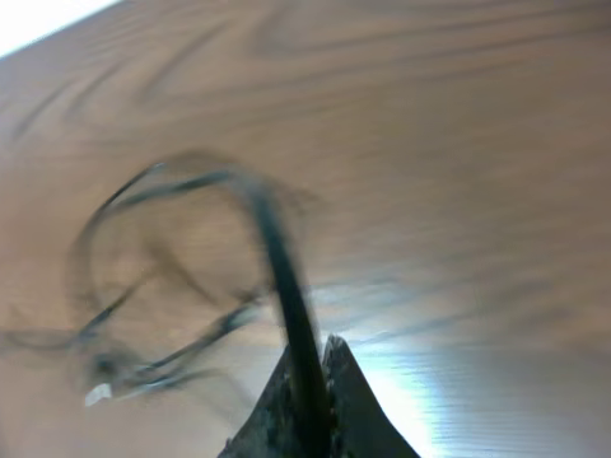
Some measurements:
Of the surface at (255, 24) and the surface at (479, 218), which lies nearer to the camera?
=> surface at (479, 218)
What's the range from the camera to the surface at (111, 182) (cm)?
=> 42.6
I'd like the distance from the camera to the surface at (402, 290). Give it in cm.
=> 31.0
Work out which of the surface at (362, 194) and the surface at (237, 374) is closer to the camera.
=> surface at (362, 194)
